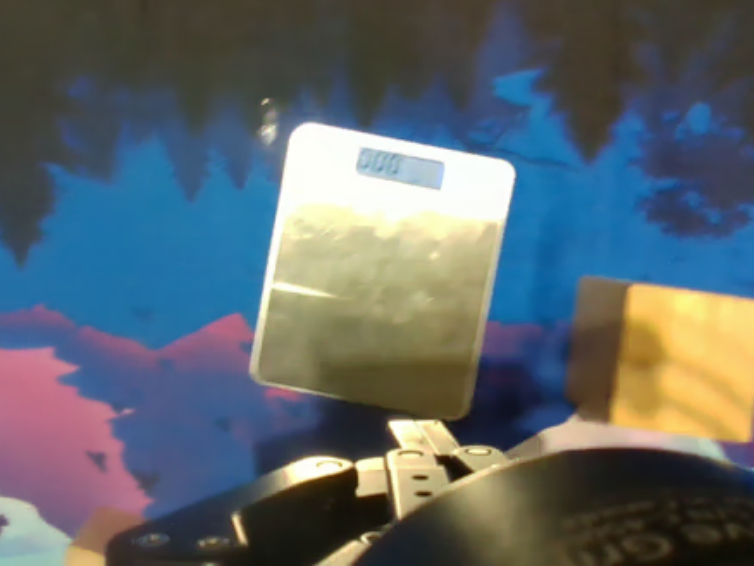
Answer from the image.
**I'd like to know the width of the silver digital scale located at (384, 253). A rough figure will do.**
Close to 108 mm.

